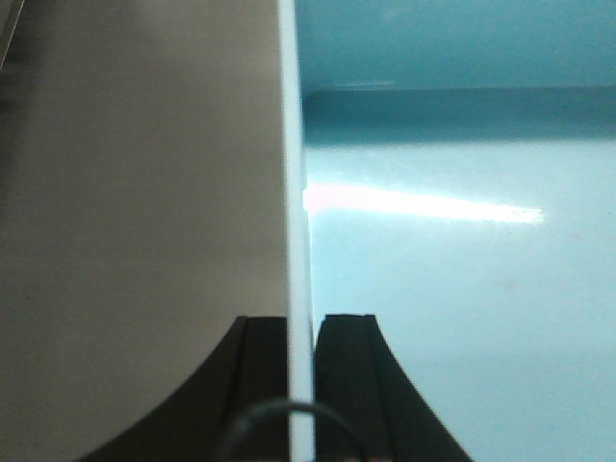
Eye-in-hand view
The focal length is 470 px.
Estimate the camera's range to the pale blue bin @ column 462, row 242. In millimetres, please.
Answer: About 198 millimetres.
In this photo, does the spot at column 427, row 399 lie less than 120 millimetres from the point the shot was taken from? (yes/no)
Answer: no
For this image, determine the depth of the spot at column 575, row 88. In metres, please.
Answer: 0.224 metres.
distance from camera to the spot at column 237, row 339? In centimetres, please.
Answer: Roughly 9.4 centimetres from the viewpoint.
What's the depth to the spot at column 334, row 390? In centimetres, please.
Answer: Somewhere near 8.0 centimetres.
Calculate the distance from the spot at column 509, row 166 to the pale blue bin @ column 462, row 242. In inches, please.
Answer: Looks like 1.6 inches.
